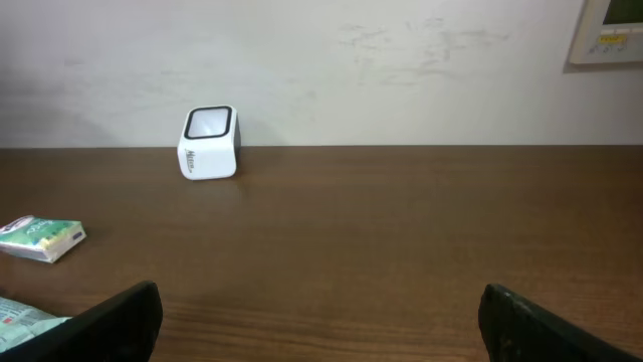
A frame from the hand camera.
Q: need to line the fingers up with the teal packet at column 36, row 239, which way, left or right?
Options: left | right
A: left
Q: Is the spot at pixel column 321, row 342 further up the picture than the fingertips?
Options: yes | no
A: no
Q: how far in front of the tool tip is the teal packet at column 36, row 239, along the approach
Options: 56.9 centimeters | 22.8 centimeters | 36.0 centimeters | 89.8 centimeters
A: 22.8 centimeters
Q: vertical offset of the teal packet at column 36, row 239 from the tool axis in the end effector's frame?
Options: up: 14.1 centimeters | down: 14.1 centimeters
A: down: 14.1 centimeters
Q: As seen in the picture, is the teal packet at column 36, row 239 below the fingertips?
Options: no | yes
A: no
